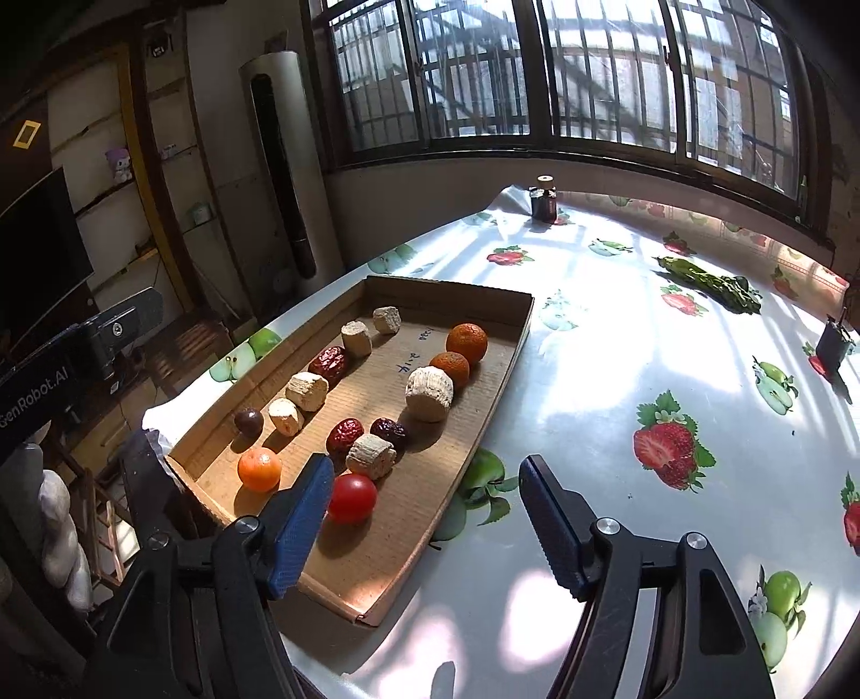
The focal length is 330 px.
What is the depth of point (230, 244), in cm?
160.2
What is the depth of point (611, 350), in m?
0.278
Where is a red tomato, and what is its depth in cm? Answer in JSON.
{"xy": [353, 493], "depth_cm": 17.6}
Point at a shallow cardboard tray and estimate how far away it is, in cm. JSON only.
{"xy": [356, 569], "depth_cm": 16.2}
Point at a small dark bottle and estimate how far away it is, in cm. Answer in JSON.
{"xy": [544, 209], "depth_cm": 60.1}
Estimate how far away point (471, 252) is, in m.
0.504
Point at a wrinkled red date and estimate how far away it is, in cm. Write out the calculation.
Location: (332, 362)
Edges: (319, 353), (342, 376)
Apparent size = √((342 − 319)² + (376 − 353)²) = 33 px
Physical size ≈ 2.9 cm
Distance = focal length × physical size / apparent size = 330 × 2.9 / 33 = 29.0 cm
